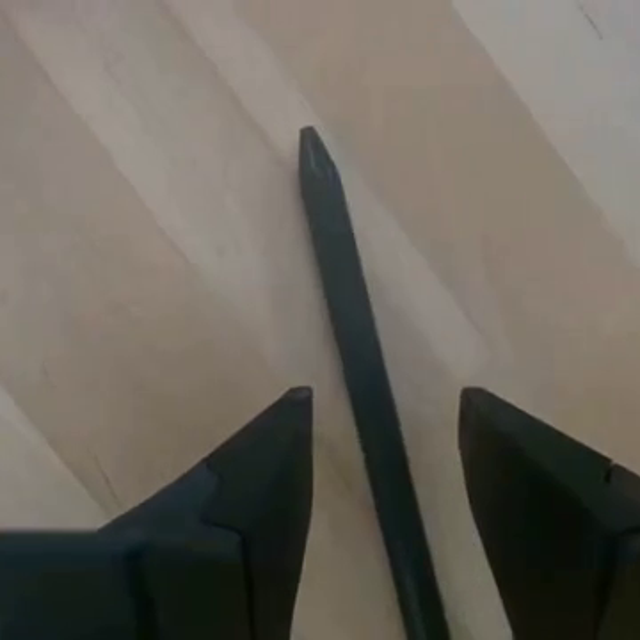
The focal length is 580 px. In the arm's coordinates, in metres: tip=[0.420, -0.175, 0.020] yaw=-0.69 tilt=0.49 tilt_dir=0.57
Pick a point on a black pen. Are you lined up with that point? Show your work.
Black pen: at (354, 320)
Going straight down, the gripper lands at: (356, 407)
Error right in the picture ≈ 0.000 m
Error up in the picture ≈ 0.019 m
Picture right, in the arm's axes = (cos(yaw), sin(yaw)) = (cos(-0.69), sin(-0.69)) = (0.771, -0.637)
Picture up, in the arm's axes = (-sin(yaw), cos(yaw)) = (0.637, 0.771)
Move = error right × picture right + error up × picture up = 0.000 × (0.771, -0.637) + 0.019 × (0.637, 0.771) = (0.012, 0.015) m
Goal = tip + move = (0.420, -0.175) + (0.012, 0.015) = (0.432, -0.160) m
Length of the move = √(0.012² + 0.015²) = 0.019 m
Lined up (within 0.02 m)? 0.019 < 0.02, so yes
